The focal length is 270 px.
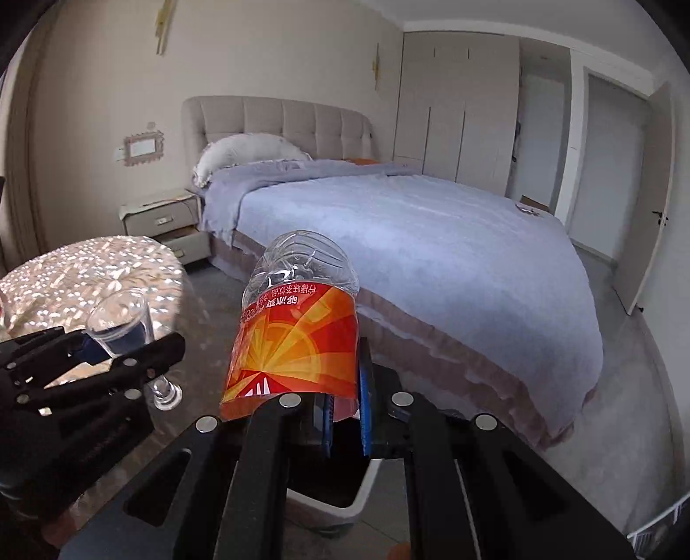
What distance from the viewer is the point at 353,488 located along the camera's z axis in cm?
34.7

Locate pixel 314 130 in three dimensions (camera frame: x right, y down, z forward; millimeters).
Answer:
(-256, -1277, 2039)

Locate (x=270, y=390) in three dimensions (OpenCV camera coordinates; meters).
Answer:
(-0.025, 0.037, 0.082)

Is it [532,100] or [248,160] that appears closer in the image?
[248,160]

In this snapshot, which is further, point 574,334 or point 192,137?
point 192,137

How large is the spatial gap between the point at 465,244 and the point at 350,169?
4.114ft

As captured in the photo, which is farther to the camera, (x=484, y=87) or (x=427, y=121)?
(x=427, y=121)

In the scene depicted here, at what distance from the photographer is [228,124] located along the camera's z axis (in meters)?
1.455

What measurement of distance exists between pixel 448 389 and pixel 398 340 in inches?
8.05

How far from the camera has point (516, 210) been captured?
1327 mm

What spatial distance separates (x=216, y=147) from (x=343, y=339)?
5.445 ft

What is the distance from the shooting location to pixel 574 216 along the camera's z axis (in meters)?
2.158

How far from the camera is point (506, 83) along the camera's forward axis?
1.975 m

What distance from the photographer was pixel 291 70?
1683 mm

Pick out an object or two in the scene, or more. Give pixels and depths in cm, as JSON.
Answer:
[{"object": "lilac-covered bed", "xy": [412, 241], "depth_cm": 66.6}, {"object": "grey open bin", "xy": [346, 508], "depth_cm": 28.5}]

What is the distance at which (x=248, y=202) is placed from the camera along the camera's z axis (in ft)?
3.471

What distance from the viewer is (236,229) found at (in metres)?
1.142
